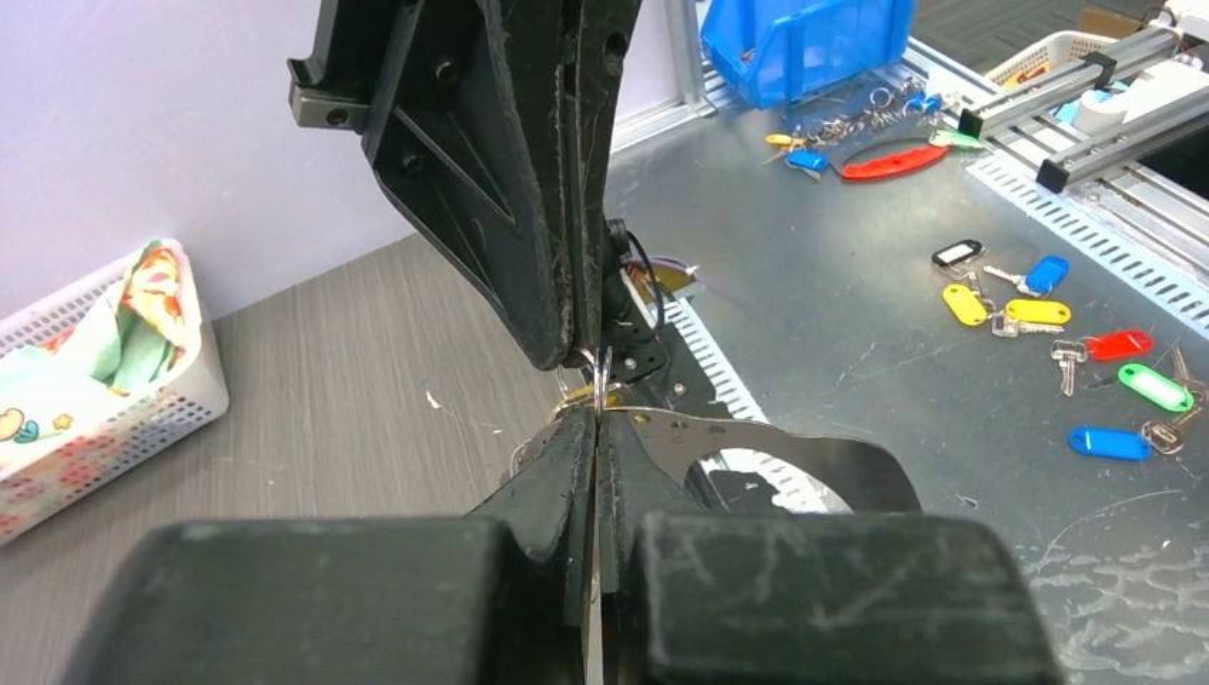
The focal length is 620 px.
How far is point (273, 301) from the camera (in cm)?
80.0
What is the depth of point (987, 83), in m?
0.737
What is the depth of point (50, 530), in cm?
64.6
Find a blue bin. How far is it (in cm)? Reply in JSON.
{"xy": [787, 46], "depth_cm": 73.6}
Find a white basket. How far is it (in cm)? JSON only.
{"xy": [183, 400], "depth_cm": 63.1}
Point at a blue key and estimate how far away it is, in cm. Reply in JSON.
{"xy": [1105, 443], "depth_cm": 45.2}
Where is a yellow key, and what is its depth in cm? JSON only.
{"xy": [1025, 310], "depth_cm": 53.4}
